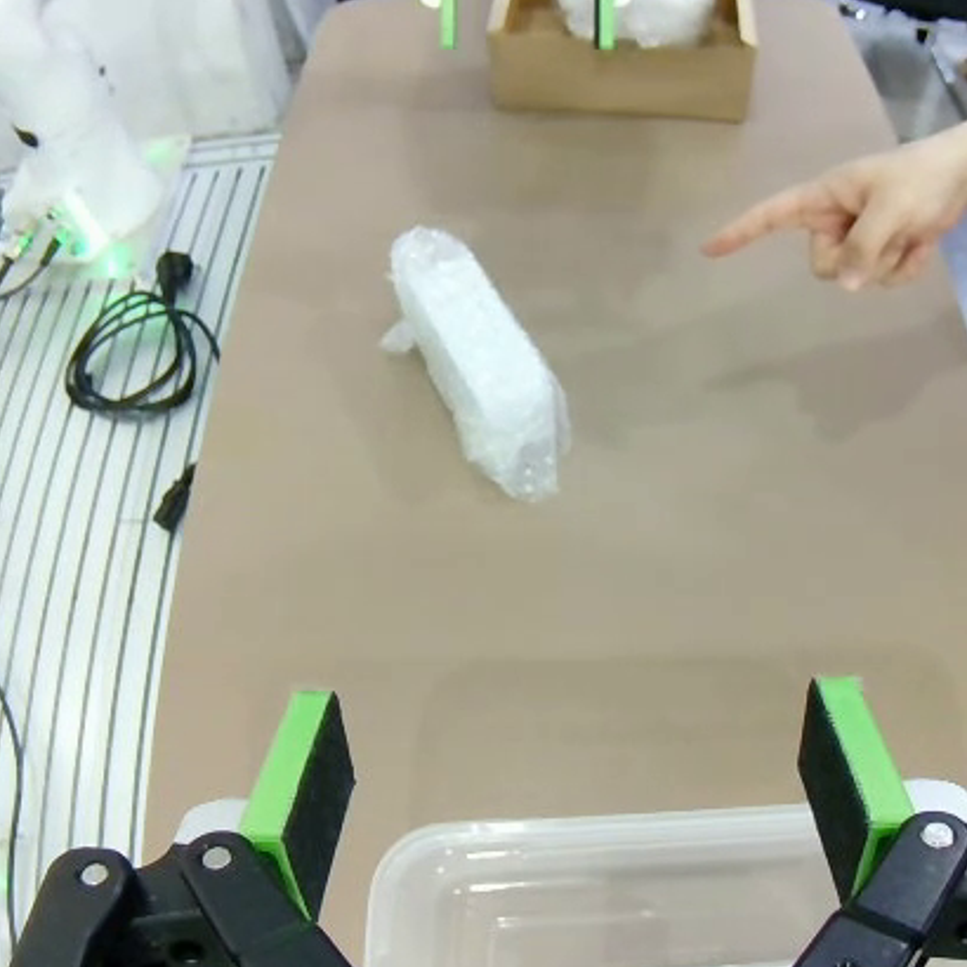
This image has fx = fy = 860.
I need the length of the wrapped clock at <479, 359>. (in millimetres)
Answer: 201 mm, roughly.
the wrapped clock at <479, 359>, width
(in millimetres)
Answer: 71 mm or so.
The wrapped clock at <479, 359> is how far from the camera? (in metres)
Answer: The camera is 0.537 m from the wrapped clock at <479, 359>.
